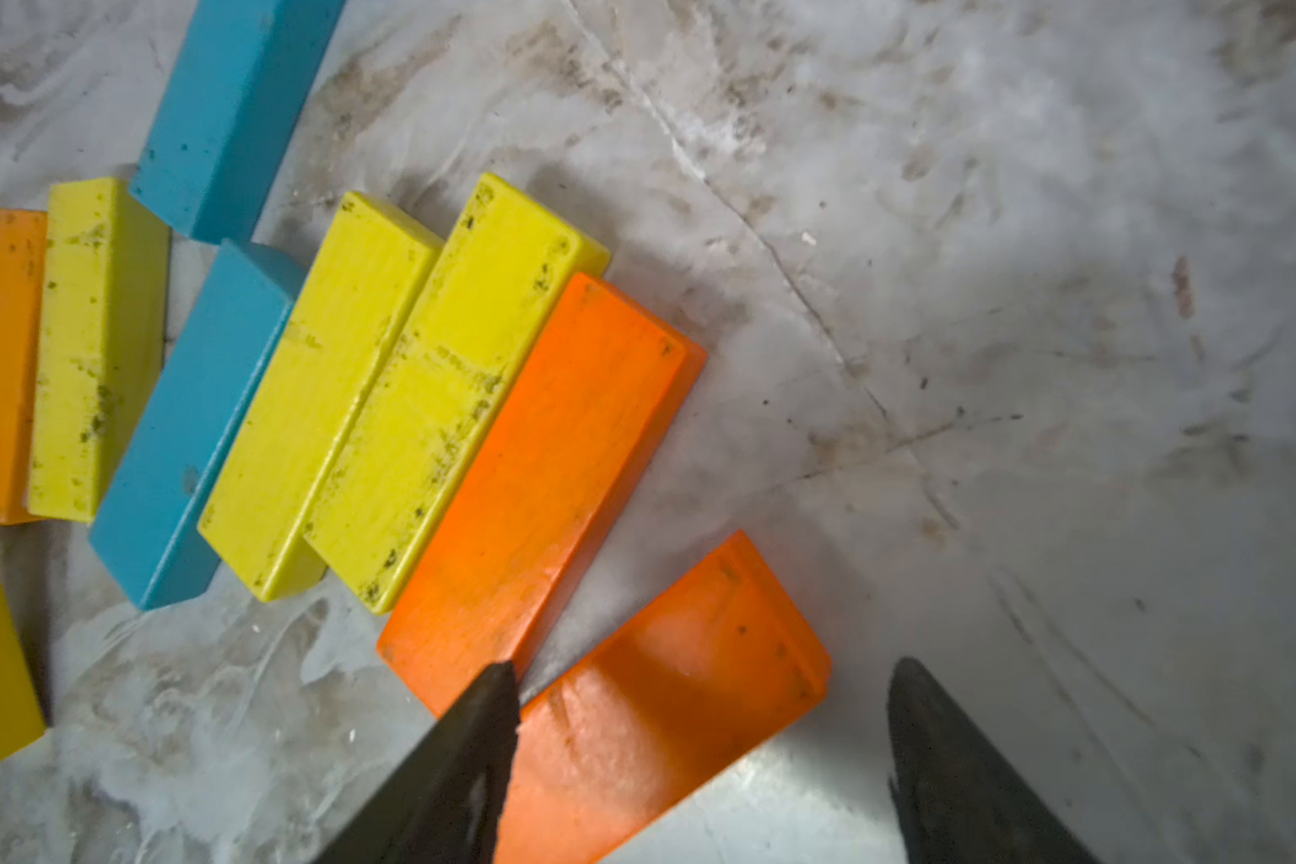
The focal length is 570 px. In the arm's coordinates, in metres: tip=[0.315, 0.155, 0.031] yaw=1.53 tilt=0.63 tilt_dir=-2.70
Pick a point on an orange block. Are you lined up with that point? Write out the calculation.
Orange block: pixel (707, 674)
Going straight down, the gripper lands at: (716, 681)
Error right in the image: about -0.002 m
Error up in the image: about 0.001 m
Image right, in the arm's axes = (cos(yaw), sin(yaw)) = (cos(1.53), sin(1.53)) = (0.041, 0.999)
Image up, in the arm's axes = (-sin(yaw), cos(yaw)) = (-0.999, 0.041)
Move = error right * image right + error up * image up = -0.002 * (0.041, 0.999) + 0.001 * (-0.999, 0.041) = (-0.001, -0.002) m
Target = tip + move = (0.315, 0.155) + (-0.001, -0.002) = (0.314, 0.153) m
Distance to move = sqrt((-0.001)^2 + (-0.002)^2) = 0.002 m
Lined up (within 0.02 m)? 0.002 < 0.02, so yes
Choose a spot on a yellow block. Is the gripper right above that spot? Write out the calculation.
Yellow block: pixel (510, 259)
Going straight down, the gripper lands at: (716, 681)
Error right in the image: about -0.044 m
Error up in the image: about 0.073 m
Image right, in the arm's axes = (cos(yaw), sin(yaw)) = (cos(1.53), sin(1.53)) = (0.041, 0.999)
Image up, in the arm's axes = (-sin(yaw), cos(yaw)) = (-0.999, 0.041)
Move = error right * image right + error up * image up = -0.044 * (0.041, 0.999) + 0.073 * (-0.999, 0.041) = (-0.075, -0.041) m
Target = tip + move = (0.315, 0.155) + (-0.075, -0.041) = (0.240, 0.114) m
Distance to move = sqrt((-0.075)^2 + (-0.041)^2) = 0.085 m
Lined up (within 0.02 m)? 0.085 >= 0.02, so no
